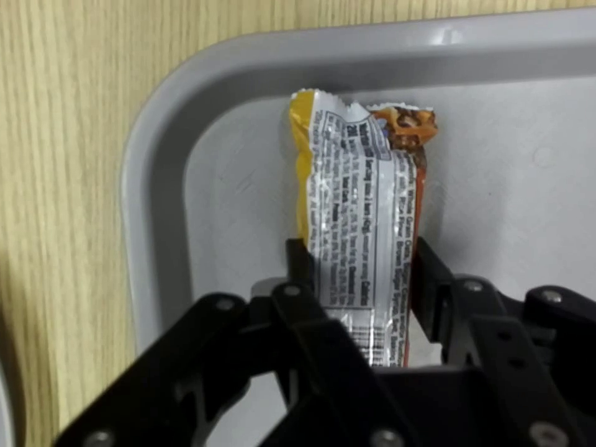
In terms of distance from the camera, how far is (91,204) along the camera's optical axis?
18.6 cm

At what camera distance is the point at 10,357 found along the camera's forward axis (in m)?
0.198

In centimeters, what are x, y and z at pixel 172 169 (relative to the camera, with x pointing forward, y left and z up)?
(17.6, 5.0, 2.1)

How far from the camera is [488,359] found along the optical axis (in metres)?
0.090

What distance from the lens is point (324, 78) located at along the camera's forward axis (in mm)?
167

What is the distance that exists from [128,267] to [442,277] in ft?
0.374

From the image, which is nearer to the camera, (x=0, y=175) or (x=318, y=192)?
(x=318, y=192)

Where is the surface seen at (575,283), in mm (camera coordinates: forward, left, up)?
(185, -109, -24)

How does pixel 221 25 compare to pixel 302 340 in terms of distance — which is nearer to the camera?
pixel 302 340

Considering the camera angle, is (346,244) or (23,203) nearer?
(346,244)

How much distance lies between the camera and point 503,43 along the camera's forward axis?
0.156m

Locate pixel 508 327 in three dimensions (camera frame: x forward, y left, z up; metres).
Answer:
(0.102, -0.046, -0.023)

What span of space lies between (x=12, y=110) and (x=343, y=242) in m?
0.144

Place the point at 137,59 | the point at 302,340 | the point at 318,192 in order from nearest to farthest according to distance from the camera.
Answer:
the point at 302,340, the point at 318,192, the point at 137,59

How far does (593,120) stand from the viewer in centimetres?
17.5

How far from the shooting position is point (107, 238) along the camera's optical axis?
188mm

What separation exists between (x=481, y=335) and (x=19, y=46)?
0.193 m

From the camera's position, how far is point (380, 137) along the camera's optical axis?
0.160 meters

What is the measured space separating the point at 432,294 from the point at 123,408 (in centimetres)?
9.2

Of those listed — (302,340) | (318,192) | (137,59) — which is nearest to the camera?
(302,340)

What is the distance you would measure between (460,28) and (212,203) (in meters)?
0.110

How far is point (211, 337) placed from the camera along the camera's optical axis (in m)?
0.105

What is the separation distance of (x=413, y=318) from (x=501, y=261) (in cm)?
4.1
